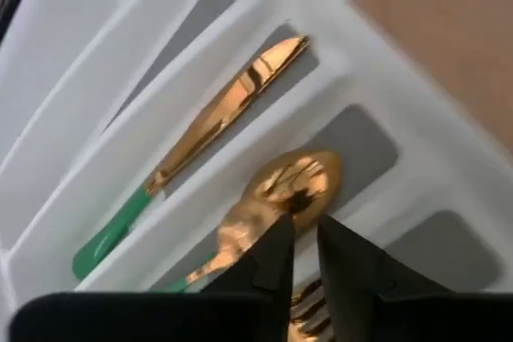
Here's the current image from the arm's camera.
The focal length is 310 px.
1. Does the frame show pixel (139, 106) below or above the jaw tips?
above
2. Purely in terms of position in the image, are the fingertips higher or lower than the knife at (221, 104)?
lower
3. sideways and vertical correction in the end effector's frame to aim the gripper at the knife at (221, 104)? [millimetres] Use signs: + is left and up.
(+43, +34)
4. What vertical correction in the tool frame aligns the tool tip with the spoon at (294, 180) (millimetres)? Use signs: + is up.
+7
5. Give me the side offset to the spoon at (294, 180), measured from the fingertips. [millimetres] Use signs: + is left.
+5
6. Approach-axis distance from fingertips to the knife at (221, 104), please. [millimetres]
71
